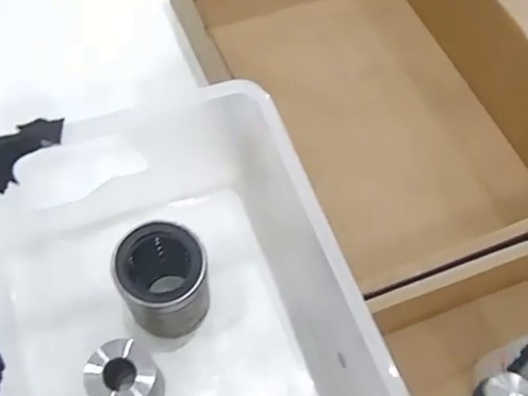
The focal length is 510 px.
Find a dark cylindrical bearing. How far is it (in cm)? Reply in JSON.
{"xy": [159, 260], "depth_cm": 30.5}
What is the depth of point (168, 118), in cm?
28.9
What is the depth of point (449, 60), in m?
0.42
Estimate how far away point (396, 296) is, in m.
0.27
